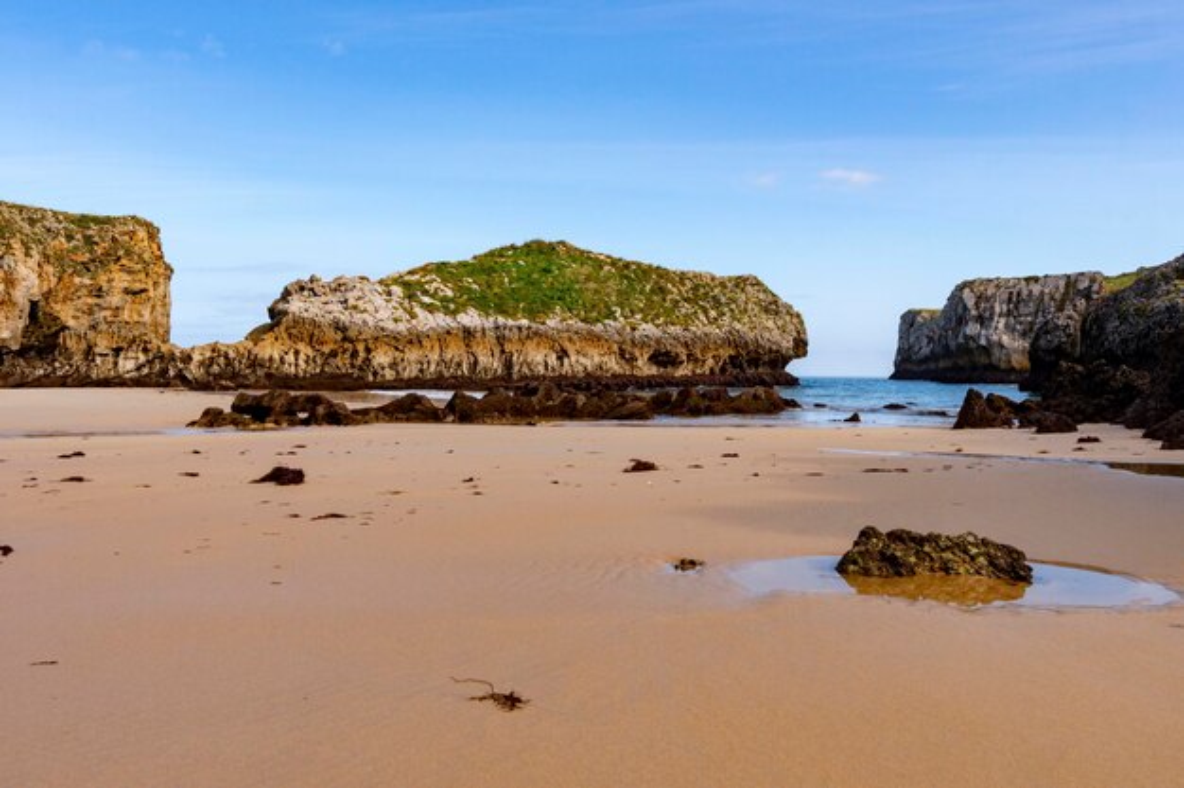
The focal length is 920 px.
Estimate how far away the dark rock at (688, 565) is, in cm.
650.4
